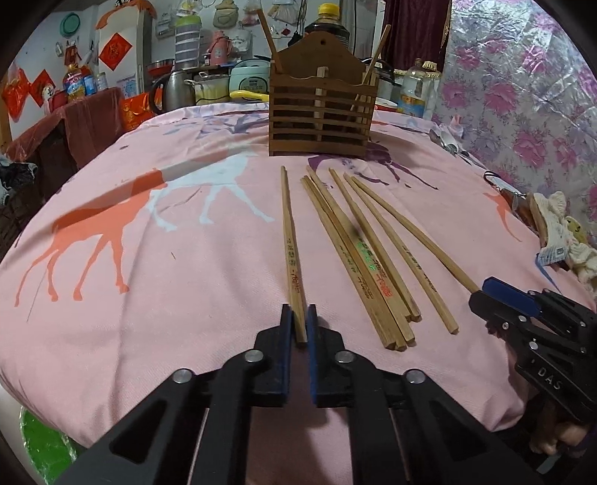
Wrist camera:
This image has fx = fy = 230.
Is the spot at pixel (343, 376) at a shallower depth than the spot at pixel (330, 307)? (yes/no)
Yes.
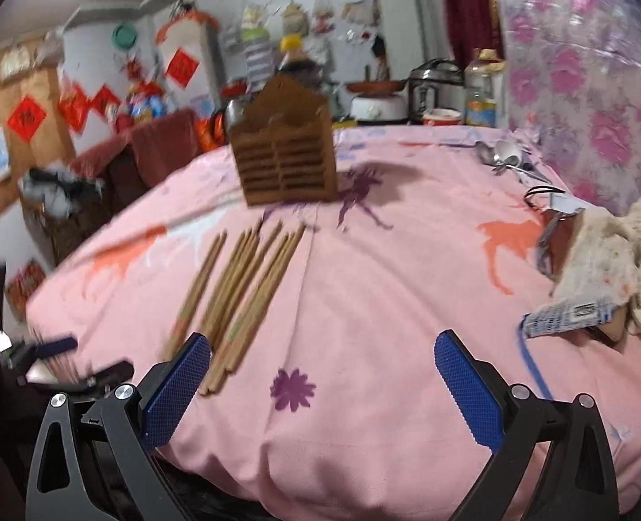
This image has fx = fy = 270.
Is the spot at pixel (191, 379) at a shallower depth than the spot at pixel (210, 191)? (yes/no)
Yes.
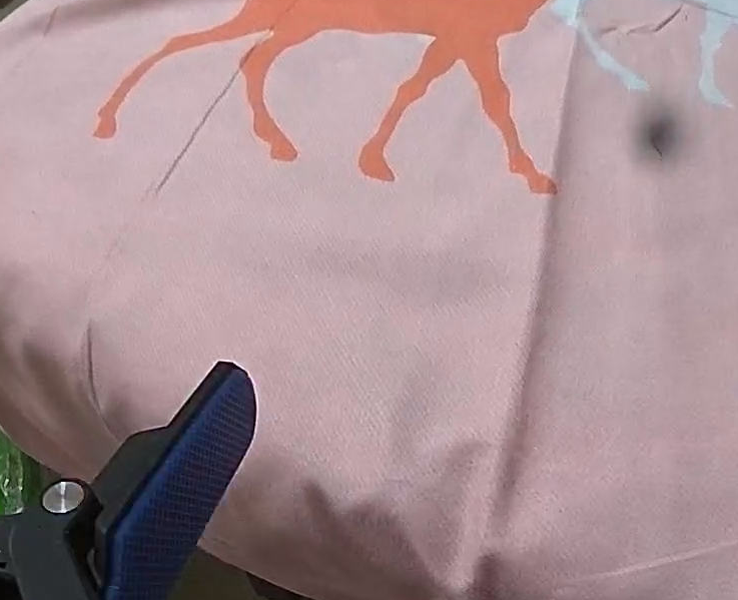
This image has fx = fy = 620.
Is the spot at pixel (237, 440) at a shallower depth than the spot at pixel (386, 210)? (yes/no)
Yes.
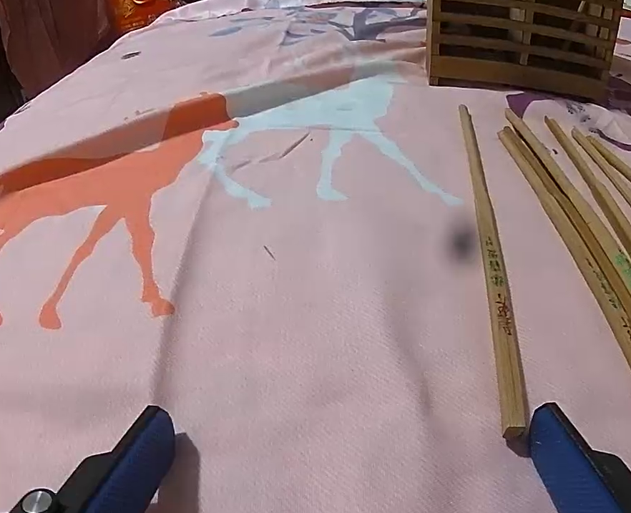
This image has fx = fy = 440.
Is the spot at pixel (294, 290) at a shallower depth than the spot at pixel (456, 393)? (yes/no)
No.
